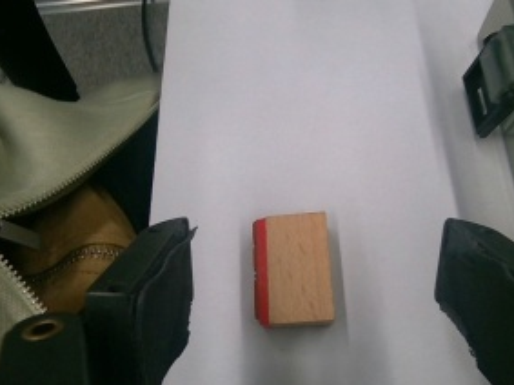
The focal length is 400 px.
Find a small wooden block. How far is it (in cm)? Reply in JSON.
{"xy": [293, 271], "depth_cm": 12.5}
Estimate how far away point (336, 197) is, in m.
0.148
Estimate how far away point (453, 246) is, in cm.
9.2
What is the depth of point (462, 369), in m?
0.127
